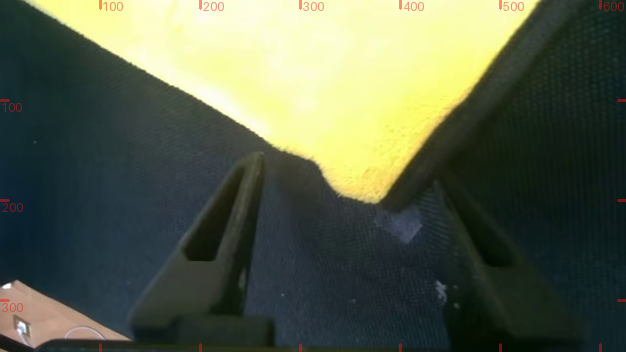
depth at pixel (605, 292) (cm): 12
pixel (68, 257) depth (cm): 20
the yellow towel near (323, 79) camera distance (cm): 12
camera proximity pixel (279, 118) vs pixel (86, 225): pixel (279, 118)
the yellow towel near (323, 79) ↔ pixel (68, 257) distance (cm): 20
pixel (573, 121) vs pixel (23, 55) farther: pixel (23, 55)
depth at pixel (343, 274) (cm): 15
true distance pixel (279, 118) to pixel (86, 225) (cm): 14
